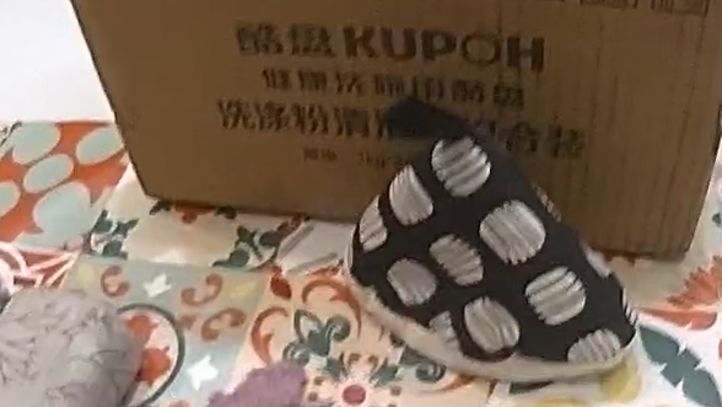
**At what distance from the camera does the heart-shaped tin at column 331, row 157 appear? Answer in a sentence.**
I can't tell, because I don't see any heart-shaped tin.

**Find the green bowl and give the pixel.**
I can't spot any green bowl.

**What's the grasp width for the slipper at column 489, row 278? Tell me briefly.**
roughly 8.9 cm

